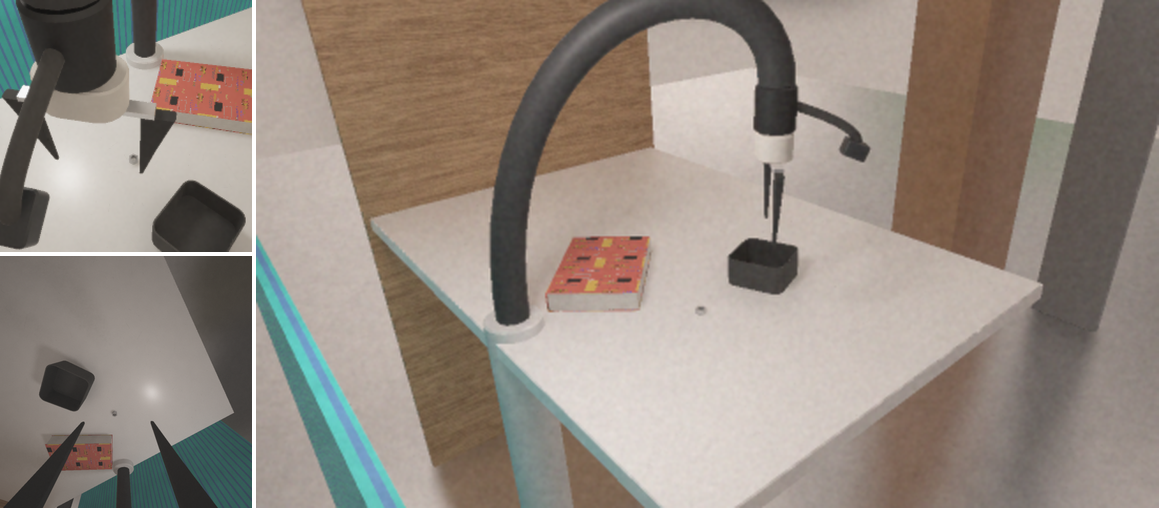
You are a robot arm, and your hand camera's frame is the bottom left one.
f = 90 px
- Could you estimate how far the tray near (x=66, y=385) is from the camera?
- 27.1 cm.
- Range to the book near (x=85, y=451)?
- 33.3 cm.
- I need to know which of the nut near (x=114, y=414) and the surface at (x=84, y=312) is farther from the camera.
- The nut near (x=114, y=414).
- Find out if the surface at (x=168, y=398) is farther than 45 cm from the camera
- No.
- For my depth test, please say which of the surface at (x=34, y=430) and the surface at (x=172, y=315) is the farther object.
- The surface at (x=34, y=430).
- Which of these two is further from the camera: the surface at (x=241, y=472), the surface at (x=230, y=423)?
- The surface at (x=230, y=423).
- How much distance separates the camera from the surface at (x=228, y=445)?
- 44.8 cm.
